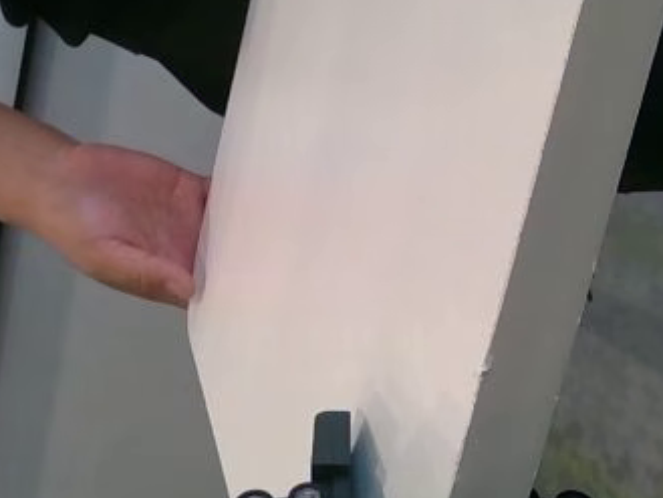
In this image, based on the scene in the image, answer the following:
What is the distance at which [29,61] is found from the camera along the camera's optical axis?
1.219 m

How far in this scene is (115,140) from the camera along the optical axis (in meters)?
1.277

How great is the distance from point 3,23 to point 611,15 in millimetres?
1238

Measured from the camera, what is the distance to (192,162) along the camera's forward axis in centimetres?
131.3

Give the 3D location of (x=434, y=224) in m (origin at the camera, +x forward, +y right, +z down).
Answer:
(0.157, 0.021, -0.005)

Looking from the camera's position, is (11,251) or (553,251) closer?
(553,251)

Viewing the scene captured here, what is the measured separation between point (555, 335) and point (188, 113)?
4.008ft

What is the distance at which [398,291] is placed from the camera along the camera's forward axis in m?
0.170

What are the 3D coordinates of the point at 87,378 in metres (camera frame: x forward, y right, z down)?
(1.347, -0.410, 0.217)

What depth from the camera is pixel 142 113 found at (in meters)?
1.278

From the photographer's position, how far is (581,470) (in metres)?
1.330

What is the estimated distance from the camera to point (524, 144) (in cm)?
12.7

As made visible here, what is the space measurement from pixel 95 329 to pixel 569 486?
0.850m

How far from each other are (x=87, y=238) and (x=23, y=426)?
0.988 m

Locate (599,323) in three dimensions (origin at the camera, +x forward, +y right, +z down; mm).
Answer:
(1353, 464, 129)

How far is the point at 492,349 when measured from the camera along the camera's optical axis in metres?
0.129

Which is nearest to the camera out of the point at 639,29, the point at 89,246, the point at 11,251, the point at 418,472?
the point at 639,29

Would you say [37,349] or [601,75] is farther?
[37,349]

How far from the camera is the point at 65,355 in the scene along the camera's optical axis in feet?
4.360

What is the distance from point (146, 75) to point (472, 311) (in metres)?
1.209

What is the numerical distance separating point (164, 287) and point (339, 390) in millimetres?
299

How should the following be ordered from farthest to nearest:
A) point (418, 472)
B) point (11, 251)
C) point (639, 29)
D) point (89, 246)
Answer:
point (11, 251), point (89, 246), point (418, 472), point (639, 29)

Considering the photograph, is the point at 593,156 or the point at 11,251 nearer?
the point at 593,156
